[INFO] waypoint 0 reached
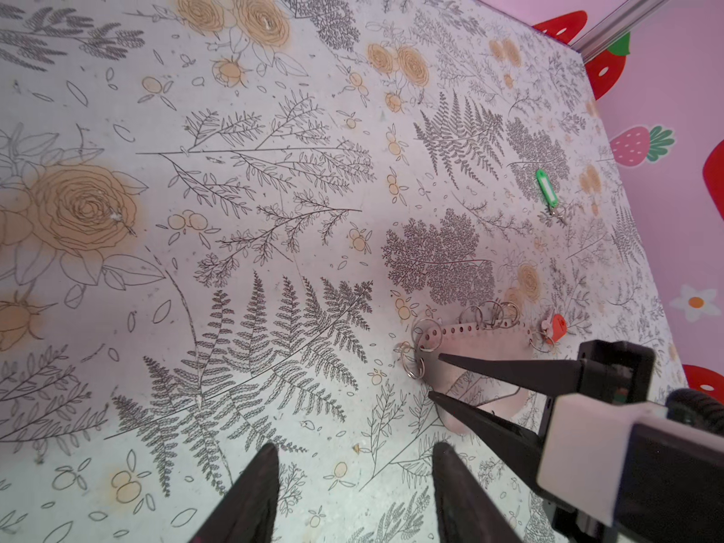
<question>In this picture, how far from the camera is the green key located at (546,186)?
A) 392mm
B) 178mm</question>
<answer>A) 392mm</answer>
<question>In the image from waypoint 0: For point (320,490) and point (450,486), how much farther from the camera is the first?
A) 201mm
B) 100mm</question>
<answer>B) 100mm</answer>
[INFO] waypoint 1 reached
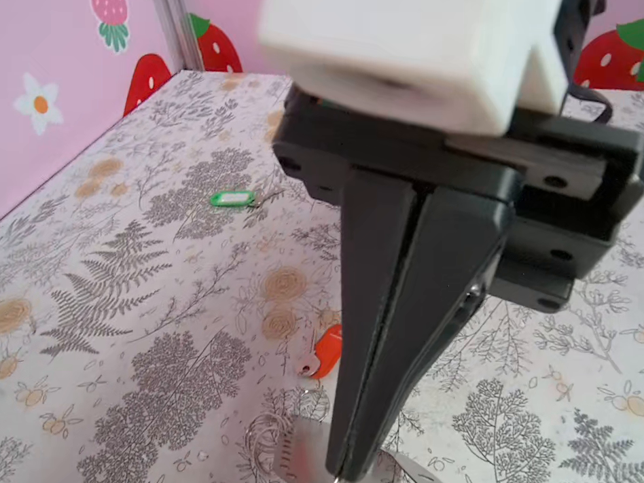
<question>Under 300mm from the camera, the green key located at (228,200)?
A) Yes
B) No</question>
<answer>B) No</answer>
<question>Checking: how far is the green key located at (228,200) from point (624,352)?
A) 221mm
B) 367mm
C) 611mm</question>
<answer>B) 367mm</answer>
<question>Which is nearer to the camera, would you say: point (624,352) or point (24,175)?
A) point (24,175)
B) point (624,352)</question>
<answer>B) point (624,352)</answer>
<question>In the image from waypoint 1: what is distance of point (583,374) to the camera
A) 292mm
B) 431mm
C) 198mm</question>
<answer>A) 292mm</answer>
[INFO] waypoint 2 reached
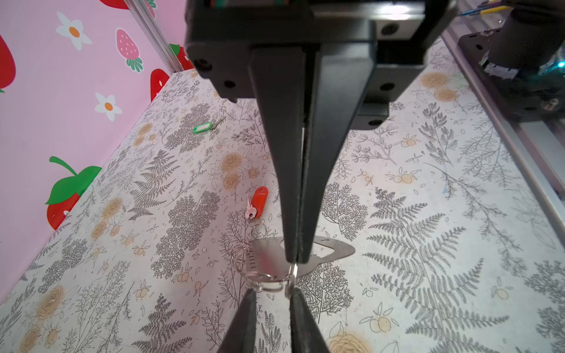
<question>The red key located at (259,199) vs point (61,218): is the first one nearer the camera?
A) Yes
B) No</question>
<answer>A) Yes</answer>
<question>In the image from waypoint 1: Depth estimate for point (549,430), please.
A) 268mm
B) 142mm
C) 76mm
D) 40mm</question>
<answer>A) 268mm</answer>
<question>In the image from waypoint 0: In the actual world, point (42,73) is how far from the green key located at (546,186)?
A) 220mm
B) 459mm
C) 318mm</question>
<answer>B) 459mm</answer>
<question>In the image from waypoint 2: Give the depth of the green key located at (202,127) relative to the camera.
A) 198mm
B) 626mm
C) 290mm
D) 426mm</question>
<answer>D) 426mm</answer>
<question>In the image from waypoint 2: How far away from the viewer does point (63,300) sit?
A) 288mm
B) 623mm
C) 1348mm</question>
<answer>A) 288mm</answer>
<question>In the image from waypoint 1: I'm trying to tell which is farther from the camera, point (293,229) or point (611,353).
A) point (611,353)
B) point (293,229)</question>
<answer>B) point (293,229)</answer>
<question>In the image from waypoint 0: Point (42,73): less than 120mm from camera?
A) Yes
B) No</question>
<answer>B) No</answer>
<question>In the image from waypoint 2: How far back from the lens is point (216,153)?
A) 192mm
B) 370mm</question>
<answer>B) 370mm</answer>
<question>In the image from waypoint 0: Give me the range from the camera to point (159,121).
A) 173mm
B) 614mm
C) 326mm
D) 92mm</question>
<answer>A) 173mm</answer>
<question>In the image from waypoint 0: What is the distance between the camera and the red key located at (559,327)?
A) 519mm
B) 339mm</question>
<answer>B) 339mm</answer>
